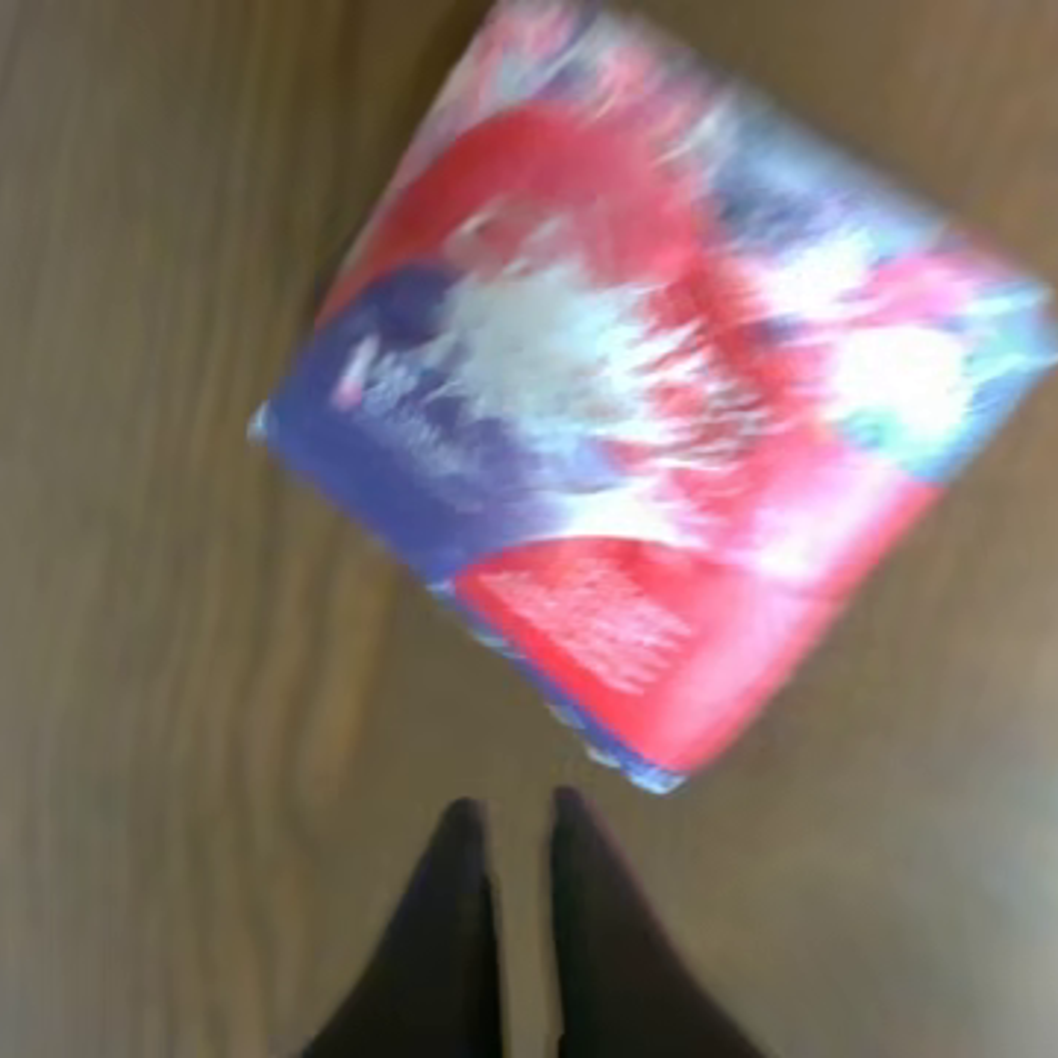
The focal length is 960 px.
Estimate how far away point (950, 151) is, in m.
0.216
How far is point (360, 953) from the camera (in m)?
0.295
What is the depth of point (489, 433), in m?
0.202
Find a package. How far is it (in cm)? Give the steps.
Pixel: (662, 368)
Edges: (403, 162), (870, 565)
Apparent size = sqrt((870 - 403)**2 + (565 - 162)**2) = 617 px
Actual size ~ 13.1 cm
Distance from the camera = focal length * actual size / apparent size = 960 * 13.1 / 617 = 20.4 cm
